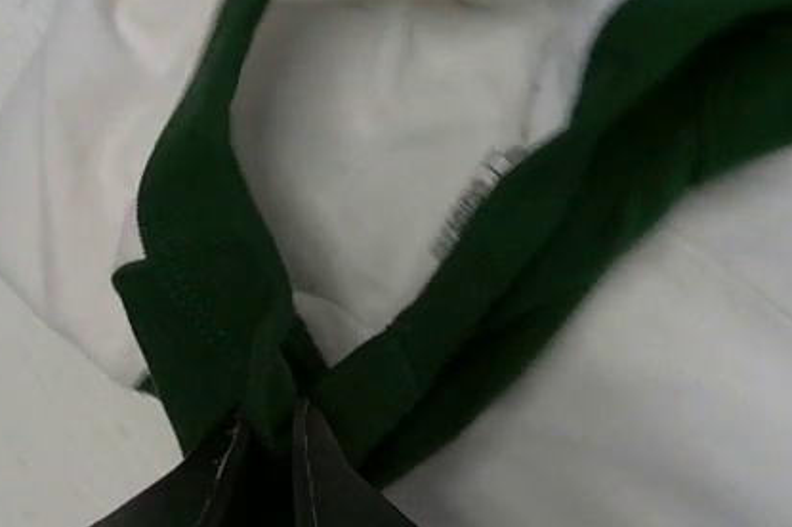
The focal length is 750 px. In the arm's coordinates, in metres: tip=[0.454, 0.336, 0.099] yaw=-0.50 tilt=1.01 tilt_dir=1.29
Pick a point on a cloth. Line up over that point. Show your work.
Cloth: at (720, 405)
Going straight down, the gripper lands at: (276, 422)
Gap right in the image ≈ 0.092 m
Gap up in the image ≈ 0.004 m
Image right, in the arm's axes = (cos(yaw), sin(yaw)) = (cos(-0.50), sin(-0.50)) = (0.878, -0.479)
Image up, in the arm's axes = (-sin(yaw), cos(yaw)) = (0.479, 0.878)
Move = gap right × image right + gap up × image up = 0.092 × (0.878, -0.479) + 0.004 × (0.479, 0.878) = (0.083, -0.041) m
Goal = tip + move = (0.454, 0.336) + (0.083, -0.041) = (0.537, 0.295) m
Distance to move = √(0.083² + (-0.041)²) = 0.093 m
Lined up to begin with (within 0.02 m)? 0.093 ≥ 0.02, so no
